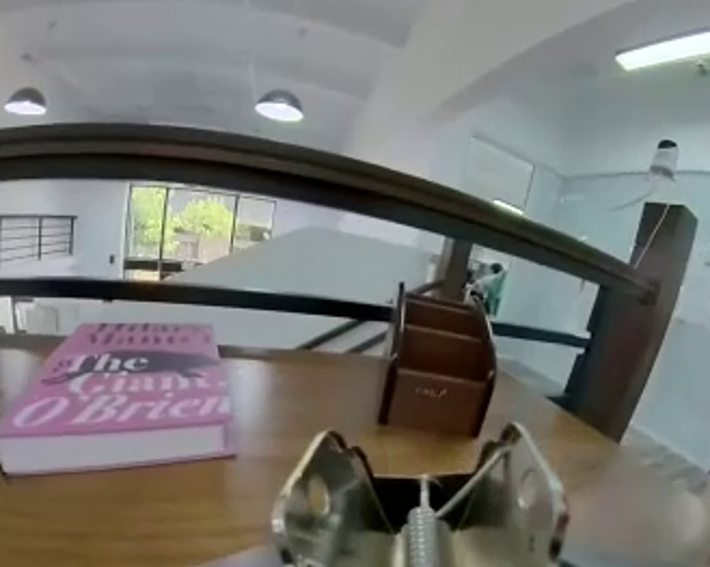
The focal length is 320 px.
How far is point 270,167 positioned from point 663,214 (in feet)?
3.68

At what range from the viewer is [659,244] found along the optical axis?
0.79 meters

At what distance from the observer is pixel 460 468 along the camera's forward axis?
218 mm

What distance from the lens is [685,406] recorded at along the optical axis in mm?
1687

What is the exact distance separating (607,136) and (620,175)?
0.46 meters

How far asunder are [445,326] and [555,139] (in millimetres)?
4082

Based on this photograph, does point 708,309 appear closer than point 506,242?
No

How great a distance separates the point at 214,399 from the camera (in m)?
0.23

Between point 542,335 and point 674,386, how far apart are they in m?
2.56

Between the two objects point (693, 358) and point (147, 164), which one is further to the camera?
point (693, 358)

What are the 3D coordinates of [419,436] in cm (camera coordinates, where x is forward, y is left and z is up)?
(26.7, -5.6, -13.7)

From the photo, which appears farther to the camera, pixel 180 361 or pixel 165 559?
pixel 180 361

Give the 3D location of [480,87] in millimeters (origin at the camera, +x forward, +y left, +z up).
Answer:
(2297, -860, 1534)

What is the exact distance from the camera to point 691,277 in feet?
6.28

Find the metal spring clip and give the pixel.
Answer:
(419, 550)

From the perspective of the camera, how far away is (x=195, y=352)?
31.7 centimetres

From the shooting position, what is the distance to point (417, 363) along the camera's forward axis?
32.3 centimetres

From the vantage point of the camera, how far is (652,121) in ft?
7.72
